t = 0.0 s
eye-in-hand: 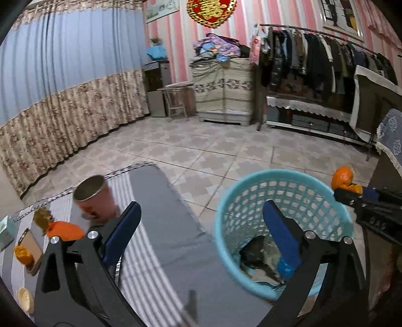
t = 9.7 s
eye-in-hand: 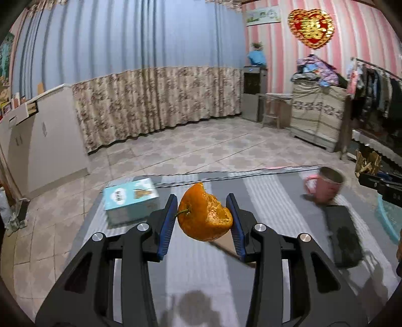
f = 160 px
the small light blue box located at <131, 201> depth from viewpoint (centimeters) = 26.1
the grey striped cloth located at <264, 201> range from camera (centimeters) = 31.4
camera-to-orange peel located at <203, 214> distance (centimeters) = 9.5
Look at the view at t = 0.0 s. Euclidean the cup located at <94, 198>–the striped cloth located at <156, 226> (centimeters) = 11.4
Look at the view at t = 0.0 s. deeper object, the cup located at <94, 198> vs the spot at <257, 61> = spot at <257, 61>
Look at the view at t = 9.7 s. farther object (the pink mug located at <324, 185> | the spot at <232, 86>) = spot at <232, 86>
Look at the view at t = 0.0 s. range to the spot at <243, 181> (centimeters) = 27.7
